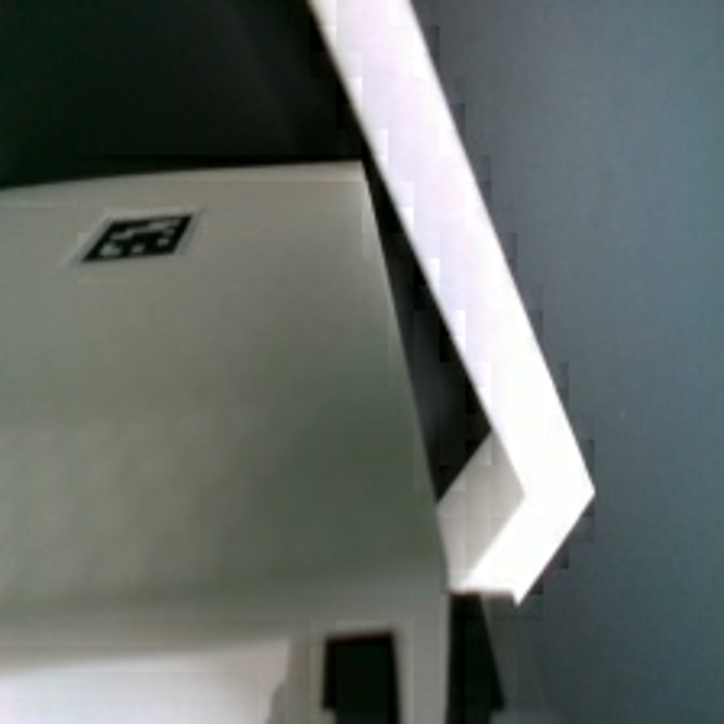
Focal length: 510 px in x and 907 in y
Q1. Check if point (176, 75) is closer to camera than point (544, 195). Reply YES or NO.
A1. YES

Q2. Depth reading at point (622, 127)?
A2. 19.0 cm

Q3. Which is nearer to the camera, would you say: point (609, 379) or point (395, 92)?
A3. Point (395, 92)

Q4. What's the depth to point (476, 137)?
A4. 18.1 cm

